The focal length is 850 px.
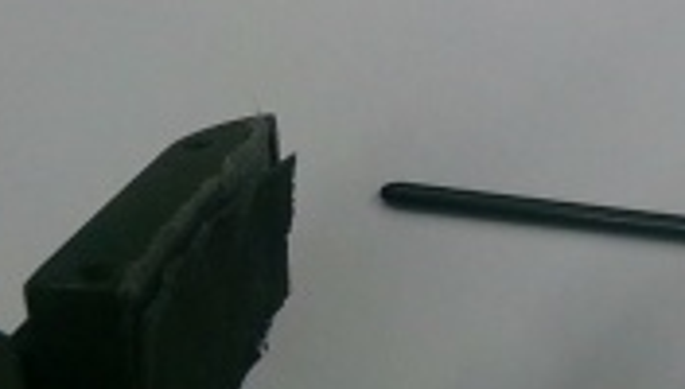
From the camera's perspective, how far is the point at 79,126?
22.0 centimetres

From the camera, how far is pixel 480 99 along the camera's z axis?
0.21 m

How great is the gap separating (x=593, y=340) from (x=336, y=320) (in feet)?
0.18

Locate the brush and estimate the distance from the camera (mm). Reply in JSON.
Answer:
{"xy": [628, 223], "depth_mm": 190}

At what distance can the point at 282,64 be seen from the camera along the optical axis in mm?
223

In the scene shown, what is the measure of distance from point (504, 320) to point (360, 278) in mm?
33

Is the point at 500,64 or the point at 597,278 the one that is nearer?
the point at 597,278

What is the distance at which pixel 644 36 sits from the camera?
0.22 m

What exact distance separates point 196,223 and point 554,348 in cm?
11.8

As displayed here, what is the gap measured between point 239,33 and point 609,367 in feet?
0.42

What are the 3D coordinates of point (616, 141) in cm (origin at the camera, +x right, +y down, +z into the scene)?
(6.8, -1.3, 20.2)

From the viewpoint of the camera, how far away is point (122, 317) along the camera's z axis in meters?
0.07

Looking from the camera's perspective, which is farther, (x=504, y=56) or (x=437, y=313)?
(x=504, y=56)

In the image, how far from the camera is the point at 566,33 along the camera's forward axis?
0.722 feet

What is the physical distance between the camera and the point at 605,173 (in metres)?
0.20

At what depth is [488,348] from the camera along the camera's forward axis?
18.1 cm

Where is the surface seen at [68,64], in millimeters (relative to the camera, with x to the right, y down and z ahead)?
(-68, -34, 230)

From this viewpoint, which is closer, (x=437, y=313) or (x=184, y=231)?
(x=184, y=231)
